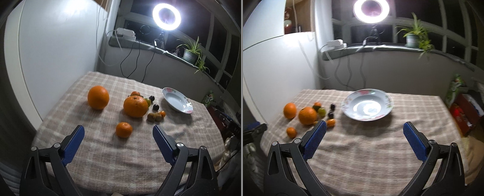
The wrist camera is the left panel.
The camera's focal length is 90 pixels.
The small mandarin at 124,129 is roughly 4.0 centimetres across.
The nearer to the camera, of the small mandarin at 124,129 and the white flowered plate at 177,102, is the small mandarin.
The range from the camera to the large orange at 98,97 is 25.0 centimetres.
The image puts the tiny orange fruit at 162,113 at a depth of 29.4 centimetres.
Width-wise, the large orange at 98,97 comes in at 6.4 centimetres.
The distance between the lens and the checked tablecloth at 105,156 is 17.2 centimetres.
